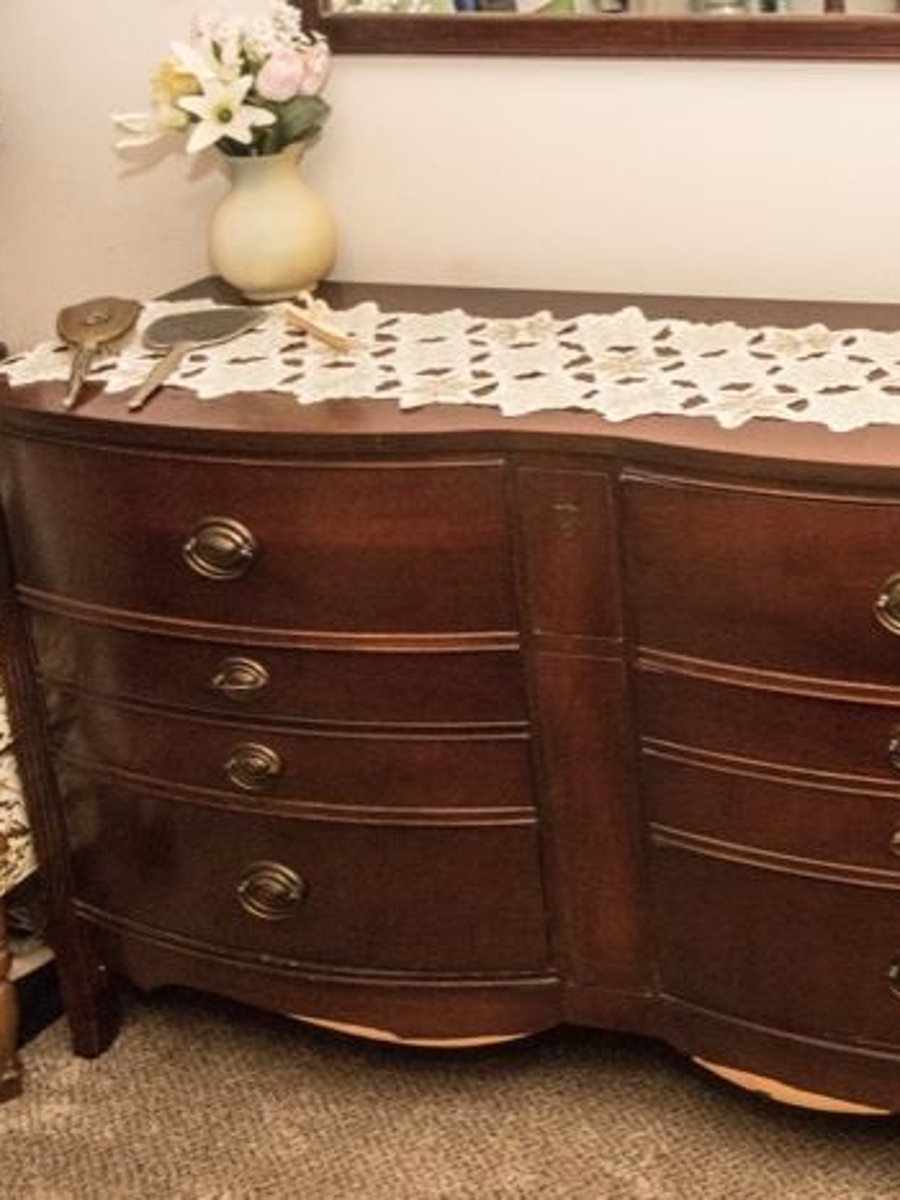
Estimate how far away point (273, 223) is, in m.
2.746
